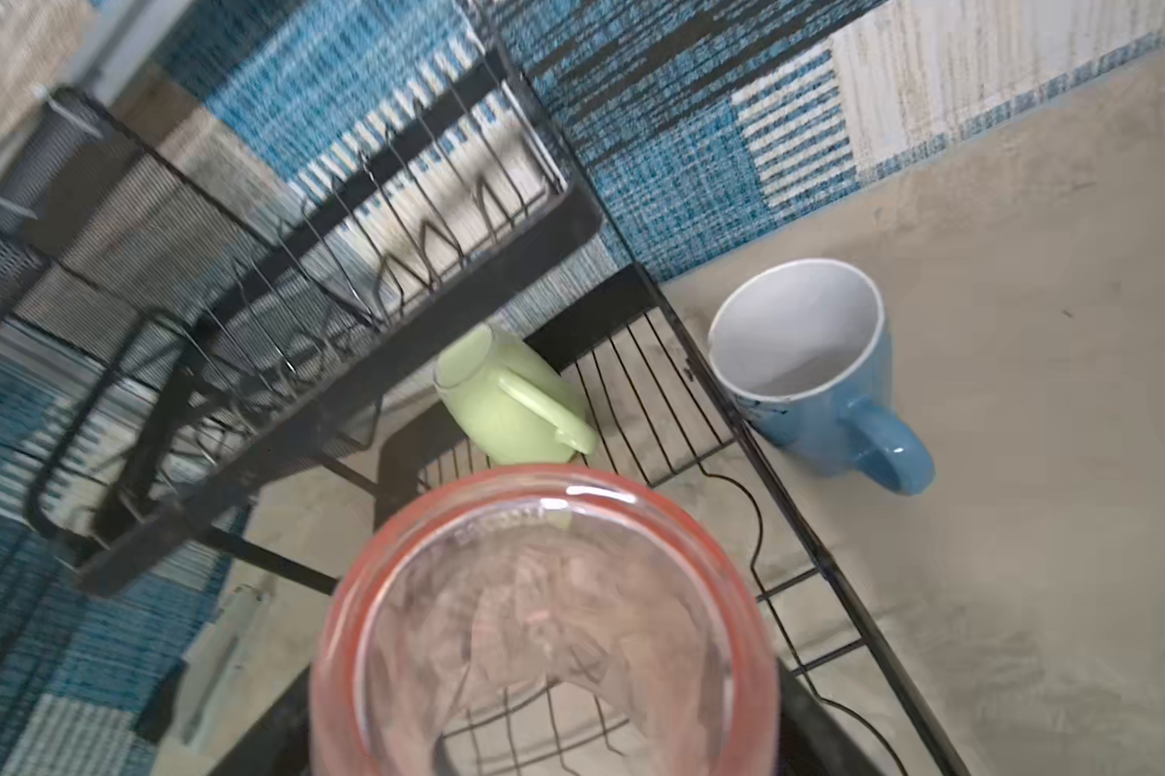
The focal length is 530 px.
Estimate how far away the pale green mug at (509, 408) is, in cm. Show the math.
Actual size ≈ 7.9 cm
Edges: (475, 442), (551, 368)
Apparent size = √((551 − 475)² + (442 − 368)²) = 106 px
Distance = focal length × actual size ÷ apparent size = 530 × 7.9 ÷ 106 = 39.5 cm
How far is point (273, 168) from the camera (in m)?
0.464
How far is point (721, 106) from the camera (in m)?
0.410
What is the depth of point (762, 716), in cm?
7.7
